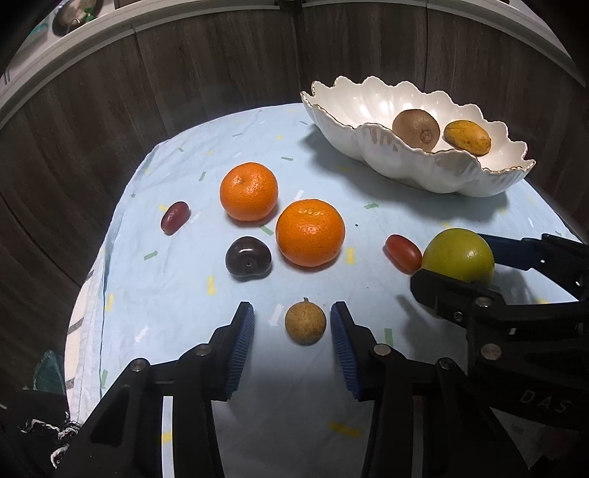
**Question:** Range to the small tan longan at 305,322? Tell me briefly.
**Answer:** Roughly 109 mm.

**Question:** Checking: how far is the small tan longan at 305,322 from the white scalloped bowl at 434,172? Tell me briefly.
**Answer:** They're about 139 mm apart.

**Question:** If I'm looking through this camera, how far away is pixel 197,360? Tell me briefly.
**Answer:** Depth: 67 mm.

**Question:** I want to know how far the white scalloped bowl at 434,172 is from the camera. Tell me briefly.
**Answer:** The white scalloped bowl at 434,172 sits about 137 mm away.

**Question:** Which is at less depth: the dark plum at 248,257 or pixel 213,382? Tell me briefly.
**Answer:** pixel 213,382

